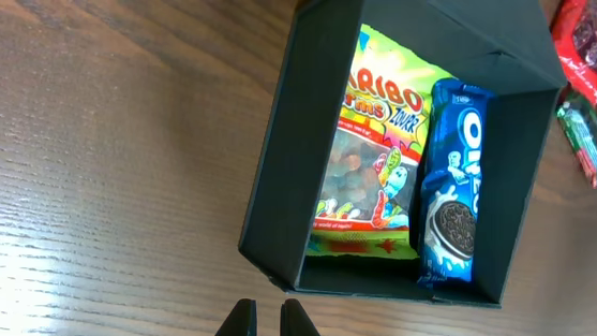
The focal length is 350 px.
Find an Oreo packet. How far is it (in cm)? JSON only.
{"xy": [450, 188], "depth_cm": 28.5}
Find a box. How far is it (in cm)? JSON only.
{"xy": [481, 38], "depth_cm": 22.5}
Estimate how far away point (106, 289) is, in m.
0.227
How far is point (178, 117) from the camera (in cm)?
23.0
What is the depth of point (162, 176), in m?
0.231
